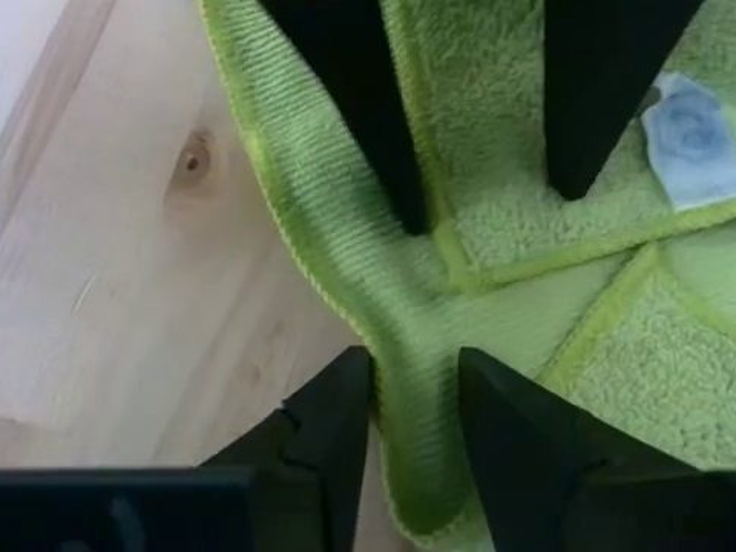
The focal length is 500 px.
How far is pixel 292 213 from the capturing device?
0.115 m

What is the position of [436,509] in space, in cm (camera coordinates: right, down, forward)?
(1.4, 5.0, 10.4)

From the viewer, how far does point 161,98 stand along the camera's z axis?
0.414 feet

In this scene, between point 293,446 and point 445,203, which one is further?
point 445,203

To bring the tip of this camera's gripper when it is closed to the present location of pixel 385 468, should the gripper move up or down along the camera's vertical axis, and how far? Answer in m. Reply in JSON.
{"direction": "down", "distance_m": 0.021}

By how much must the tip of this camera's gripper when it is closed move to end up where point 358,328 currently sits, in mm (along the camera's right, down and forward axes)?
(-13, -8, 1)

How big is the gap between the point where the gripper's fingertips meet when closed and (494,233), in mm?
37

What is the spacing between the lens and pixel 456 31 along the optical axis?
0.122m

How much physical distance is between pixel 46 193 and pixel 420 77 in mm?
95

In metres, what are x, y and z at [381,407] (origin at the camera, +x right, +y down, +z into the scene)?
(0.003, 0.028, 0.107)

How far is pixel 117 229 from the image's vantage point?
0.387ft

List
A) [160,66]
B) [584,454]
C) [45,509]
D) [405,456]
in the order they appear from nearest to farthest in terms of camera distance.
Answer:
[45,509] → [584,454] → [405,456] → [160,66]

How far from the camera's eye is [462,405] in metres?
0.100

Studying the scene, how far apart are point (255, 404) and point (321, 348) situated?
0.062 feet

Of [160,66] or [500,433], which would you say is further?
[160,66]

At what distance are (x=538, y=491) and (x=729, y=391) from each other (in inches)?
2.87

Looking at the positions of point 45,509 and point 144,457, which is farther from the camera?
point 144,457

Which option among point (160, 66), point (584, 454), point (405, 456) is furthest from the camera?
point (160, 66)

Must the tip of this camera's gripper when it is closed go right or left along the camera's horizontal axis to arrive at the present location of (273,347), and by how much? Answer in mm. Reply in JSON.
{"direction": "left", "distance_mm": 32}

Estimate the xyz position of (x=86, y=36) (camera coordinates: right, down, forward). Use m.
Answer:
(-0.074, -0.063, 0.130)

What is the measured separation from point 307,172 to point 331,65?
1.44 inches

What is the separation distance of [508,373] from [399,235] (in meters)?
0.043

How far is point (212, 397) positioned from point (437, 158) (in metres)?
0.076

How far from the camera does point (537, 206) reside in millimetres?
119

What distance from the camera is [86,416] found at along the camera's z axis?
0.108 meters

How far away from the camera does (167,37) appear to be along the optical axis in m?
0.130

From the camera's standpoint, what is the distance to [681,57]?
0.411ft
